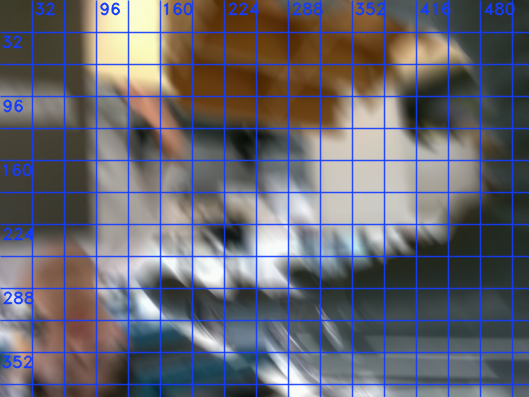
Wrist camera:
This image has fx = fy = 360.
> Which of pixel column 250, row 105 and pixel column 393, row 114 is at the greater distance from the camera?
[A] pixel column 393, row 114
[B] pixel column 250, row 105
A
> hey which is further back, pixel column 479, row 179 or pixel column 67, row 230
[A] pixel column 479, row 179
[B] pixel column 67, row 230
A
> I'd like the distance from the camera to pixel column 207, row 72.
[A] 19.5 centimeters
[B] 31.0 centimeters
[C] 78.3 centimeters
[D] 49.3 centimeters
B
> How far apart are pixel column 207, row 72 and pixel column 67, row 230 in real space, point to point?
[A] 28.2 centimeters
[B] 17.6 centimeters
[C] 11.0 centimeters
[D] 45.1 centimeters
B
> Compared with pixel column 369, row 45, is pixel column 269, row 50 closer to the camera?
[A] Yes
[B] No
A
